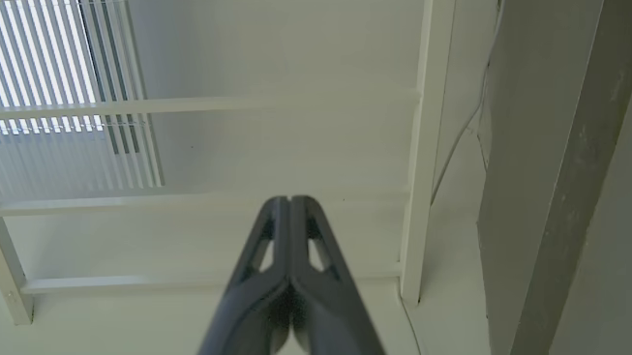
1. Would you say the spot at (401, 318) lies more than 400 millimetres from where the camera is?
yes
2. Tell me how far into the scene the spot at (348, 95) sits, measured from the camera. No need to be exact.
83 centimetres
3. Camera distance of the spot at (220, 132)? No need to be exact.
110 centimetres
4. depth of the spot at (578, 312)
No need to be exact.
85 centimetres
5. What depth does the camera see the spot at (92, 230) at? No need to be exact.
105 centimetres
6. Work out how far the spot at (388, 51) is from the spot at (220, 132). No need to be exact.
42 centimetres
